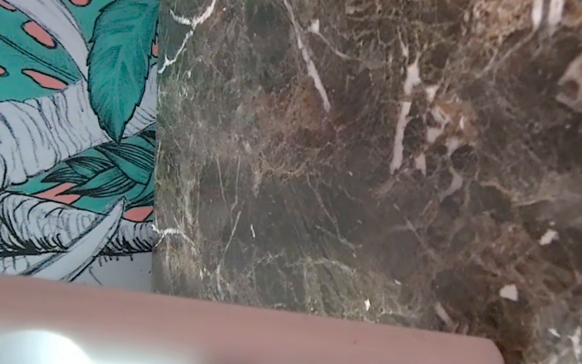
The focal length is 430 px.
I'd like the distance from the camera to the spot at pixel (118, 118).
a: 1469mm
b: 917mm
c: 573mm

c

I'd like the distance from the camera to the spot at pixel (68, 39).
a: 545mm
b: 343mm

a

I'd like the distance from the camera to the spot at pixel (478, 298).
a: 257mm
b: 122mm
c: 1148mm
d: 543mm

b

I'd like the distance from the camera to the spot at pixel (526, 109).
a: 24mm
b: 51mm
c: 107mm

c

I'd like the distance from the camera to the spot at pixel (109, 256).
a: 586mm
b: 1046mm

a

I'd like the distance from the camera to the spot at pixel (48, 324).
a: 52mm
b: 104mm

b

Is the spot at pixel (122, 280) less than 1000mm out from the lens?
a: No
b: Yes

b

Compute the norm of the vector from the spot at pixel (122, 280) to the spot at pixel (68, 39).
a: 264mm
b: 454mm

a

